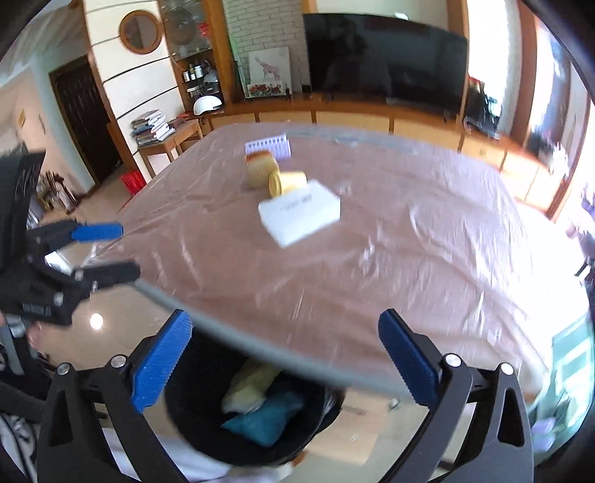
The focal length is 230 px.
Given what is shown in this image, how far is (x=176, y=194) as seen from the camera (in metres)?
0.356

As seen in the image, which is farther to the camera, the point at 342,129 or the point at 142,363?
the point at 342,129

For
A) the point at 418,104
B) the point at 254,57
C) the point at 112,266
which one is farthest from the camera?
the point at 254,57

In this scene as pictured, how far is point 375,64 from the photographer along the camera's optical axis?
1193 millimetres

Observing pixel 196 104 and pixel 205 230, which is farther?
pixel 196 104

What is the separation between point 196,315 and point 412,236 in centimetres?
25.1

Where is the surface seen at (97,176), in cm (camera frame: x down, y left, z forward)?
(-106.8, 271.0, 229.4)

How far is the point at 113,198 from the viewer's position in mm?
2038

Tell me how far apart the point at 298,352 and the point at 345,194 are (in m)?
0.215

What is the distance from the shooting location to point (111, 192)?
2.153m

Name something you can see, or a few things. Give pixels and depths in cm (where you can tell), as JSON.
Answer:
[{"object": "white ridged tray", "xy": [267, 146]}, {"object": "tan cup", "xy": [260, 167], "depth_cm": 30.2}, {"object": "white box", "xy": [301, 211], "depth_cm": 25.1}]

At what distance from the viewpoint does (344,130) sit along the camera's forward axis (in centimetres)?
44.0

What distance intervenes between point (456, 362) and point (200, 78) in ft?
8.606

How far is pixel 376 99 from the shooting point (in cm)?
153.1

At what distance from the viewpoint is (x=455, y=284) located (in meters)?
0.198

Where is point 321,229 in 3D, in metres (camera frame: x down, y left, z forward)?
(-0.026, -0.038, 0.265)

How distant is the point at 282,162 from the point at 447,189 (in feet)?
0.925

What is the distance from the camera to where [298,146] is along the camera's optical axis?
0.409 m
